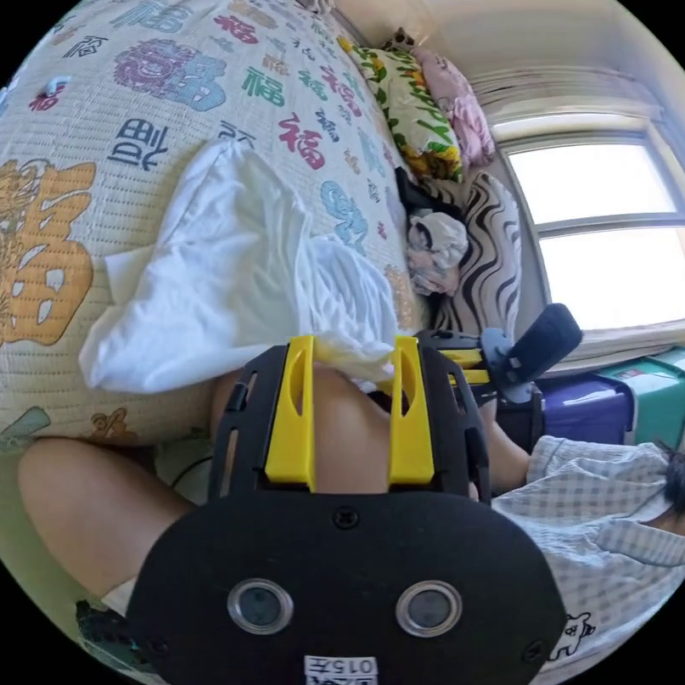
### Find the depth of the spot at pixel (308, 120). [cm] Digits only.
32

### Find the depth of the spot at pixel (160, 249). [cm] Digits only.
15

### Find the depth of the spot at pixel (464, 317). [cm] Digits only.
64

